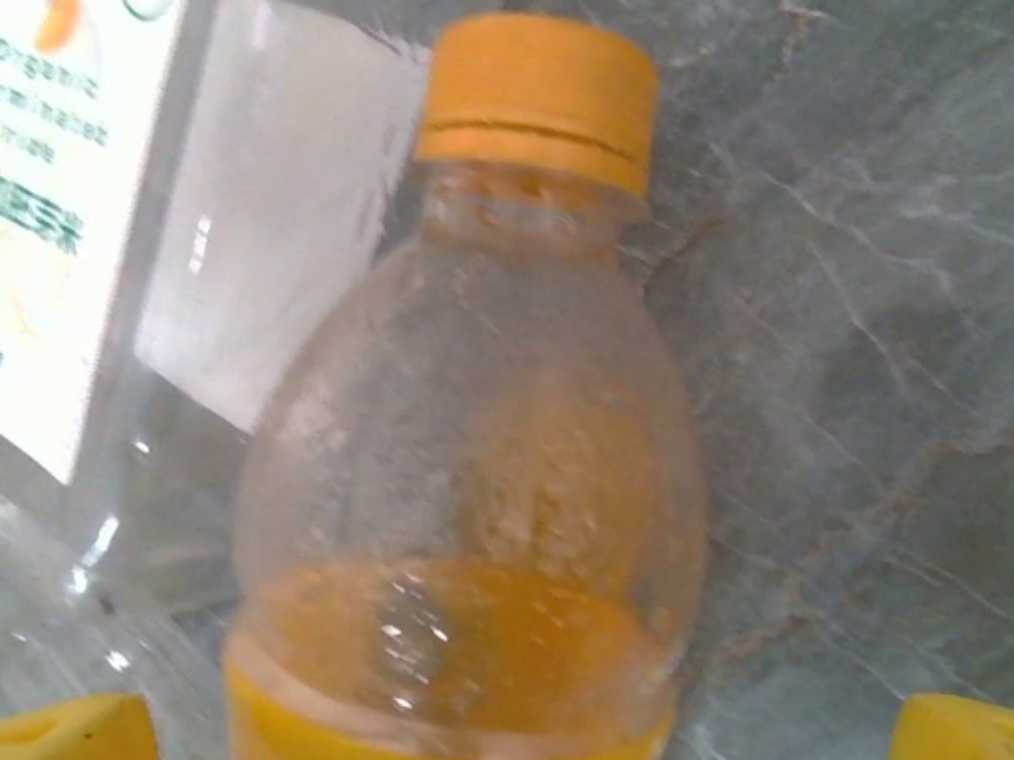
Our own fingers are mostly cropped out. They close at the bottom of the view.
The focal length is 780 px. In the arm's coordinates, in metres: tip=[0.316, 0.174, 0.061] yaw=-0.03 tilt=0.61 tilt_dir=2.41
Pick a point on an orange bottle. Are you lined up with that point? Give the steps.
Orange bottle: at (473, 564)
Spot straight below the gripper: (523, 729)
Offset right in the image: about -0.004 m
Offset up in the image: about 0.022 m
Image right, in the arm's axes = (cos(yaw), sin(yaw)) = (cos(-0.03), sin(-0.03)) = (1.000, -0.030)
Image up, in the arm's axes = (-sin(yaw), cos(yaw)) = (0.030, 1.000)
Move = offset right * image right + offset up * image up = -0.004 * (1.000, -0.030) + 0.022 * (0.030, 1.000) = (-0.003, 0.022) m
Target = tip + move = (0.316, 0.174) + (-0.003, 0.022) = (0.313, 0.196) m
Length of the move = sqrt((-0.003)^2 + 0.022^2) = 0.022 m
Lined up (within 0.02 m)? 0.022 >= 0.02, so no
